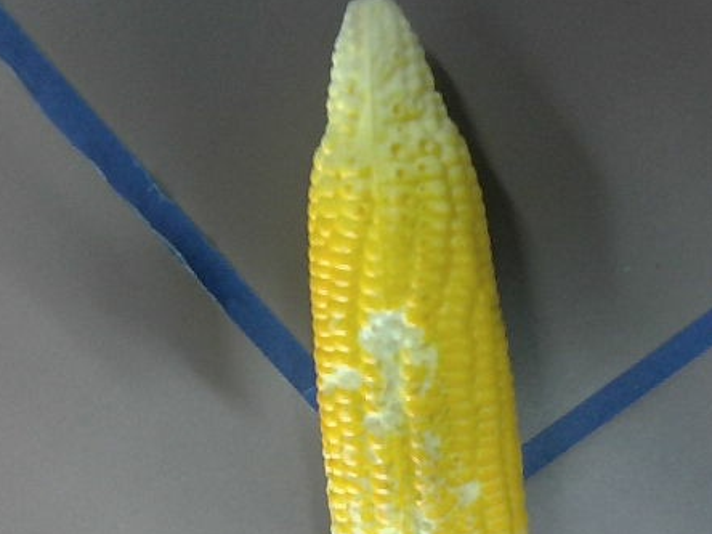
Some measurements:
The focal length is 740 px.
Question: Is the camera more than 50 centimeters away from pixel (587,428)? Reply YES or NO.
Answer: NO

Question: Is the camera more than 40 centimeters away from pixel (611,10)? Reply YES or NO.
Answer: NO

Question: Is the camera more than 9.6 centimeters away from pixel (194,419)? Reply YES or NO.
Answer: YES

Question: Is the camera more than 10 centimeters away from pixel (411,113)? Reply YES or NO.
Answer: YES

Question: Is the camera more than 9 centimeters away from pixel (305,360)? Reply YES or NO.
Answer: YES

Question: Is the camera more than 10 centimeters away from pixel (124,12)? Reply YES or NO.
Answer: YES

